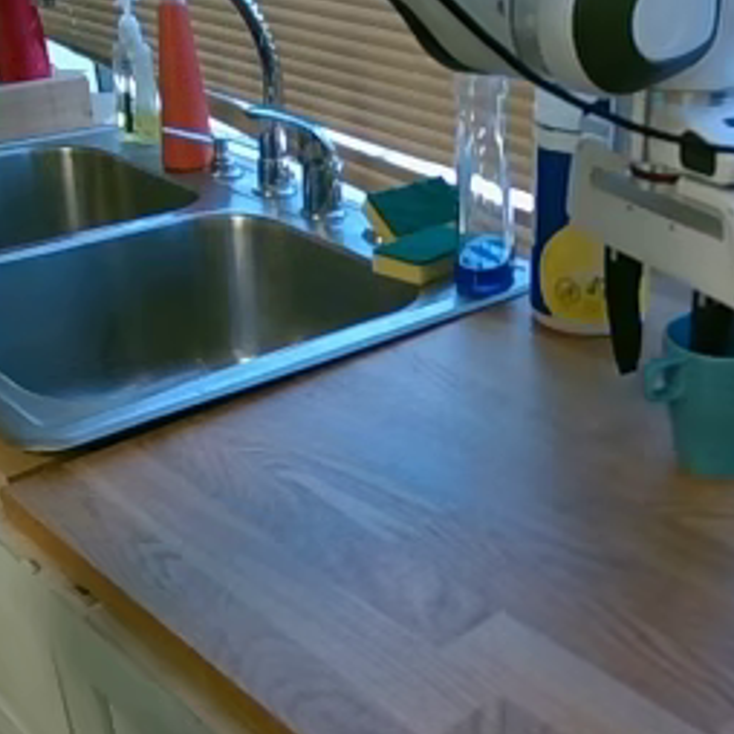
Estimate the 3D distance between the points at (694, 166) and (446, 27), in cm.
16.5
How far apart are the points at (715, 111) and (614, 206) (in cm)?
11.9
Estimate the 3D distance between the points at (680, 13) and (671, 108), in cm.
7.9
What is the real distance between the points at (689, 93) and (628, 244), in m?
0.128
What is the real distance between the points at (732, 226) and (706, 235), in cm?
3.0
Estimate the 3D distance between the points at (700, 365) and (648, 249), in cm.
8.5
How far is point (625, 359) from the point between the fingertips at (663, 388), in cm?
4.0
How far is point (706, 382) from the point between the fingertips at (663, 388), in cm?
5.9
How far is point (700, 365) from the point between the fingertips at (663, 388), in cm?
6.7
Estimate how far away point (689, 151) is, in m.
0.672
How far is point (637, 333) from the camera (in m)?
0.839
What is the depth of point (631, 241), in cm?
77.4
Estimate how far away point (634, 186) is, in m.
0.759
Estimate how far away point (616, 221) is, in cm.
78.2
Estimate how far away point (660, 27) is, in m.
0.596
